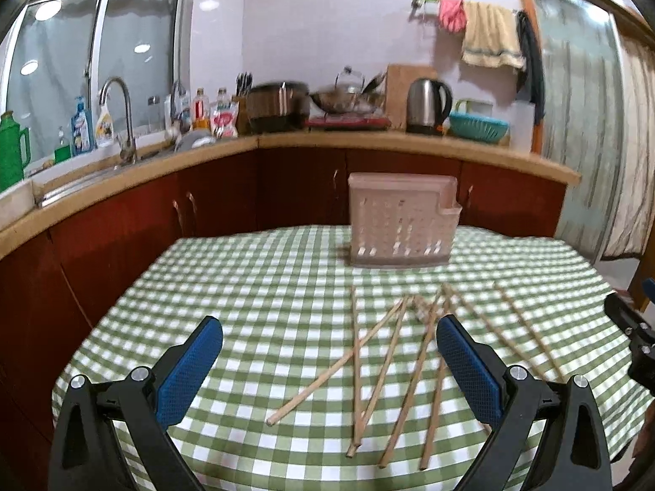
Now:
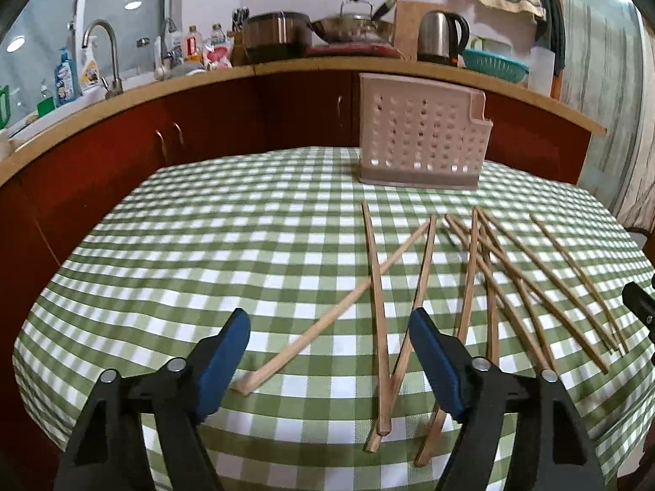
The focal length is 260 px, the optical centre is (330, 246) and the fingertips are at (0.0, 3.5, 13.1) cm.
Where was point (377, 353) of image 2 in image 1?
[355, 399]
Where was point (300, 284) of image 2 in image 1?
[305, 353]
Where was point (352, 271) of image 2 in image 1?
[341, 344]
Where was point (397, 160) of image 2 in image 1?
[379, 249]
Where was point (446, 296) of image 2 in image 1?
[408, 360]
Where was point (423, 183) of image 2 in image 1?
[402, 264]
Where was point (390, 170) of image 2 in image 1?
[373, 258]
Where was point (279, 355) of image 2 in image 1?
[292, 400]
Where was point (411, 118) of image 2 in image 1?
[390, 214]
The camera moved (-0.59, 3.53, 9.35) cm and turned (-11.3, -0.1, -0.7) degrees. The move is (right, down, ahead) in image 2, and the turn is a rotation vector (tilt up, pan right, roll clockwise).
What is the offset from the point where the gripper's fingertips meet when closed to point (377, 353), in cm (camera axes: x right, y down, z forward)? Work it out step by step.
Same point in image 1: (355, 399)
Lens distortion: noticeable, but triangulation still works here
Corrected for the turn = (355, 399) rotated by (11.3, 0.1, 0.7) degrees = (352, 337)
Shift in x = 352 - 377 = -25 px
Pixels from centre = 352 - 330 = 22 px
Depth = (focal length × move right - pixels from centre × move ahead) / shift = (260 × (-0.59) - 22 × 9.35) / (-25) = (-153.4 - 205.7) / (-25) = -359.1 / (-25) = 14.4 cm
Right of the camera ≈ 2.8 cm
Down from the camera ≈ 6.4 cm
From the fingertips = (right, down, depth) - fingertips = (2.8, 6.4, 14.4) - (0.0, 3.5, 13.1) = (2.8, 2.9, 1.3) cm
Would closing now pinch that exact spot? no
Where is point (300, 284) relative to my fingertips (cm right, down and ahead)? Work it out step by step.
Same point in image 1: (305, 353)
Lens distortion: too large to triangulate
Depth ≈ 20.1 cm
Right of the camera = (x - centre x) × depth / focal length = (300 - 330) × 20.1 / 260 = -2.3 cm
Down from the camera = (y - centre y) × depth / focal length = (284 - 246) × 20.1 / 260 = 2.9 cm
From the fingertips = (right, down, depth) - fingertips = (-2.3, 2.9, 20.1) - (0.0, 3.5, 13.1) = (-2.3, -0.6, 7.0) cm
Would closing now pinch that exact spot? no
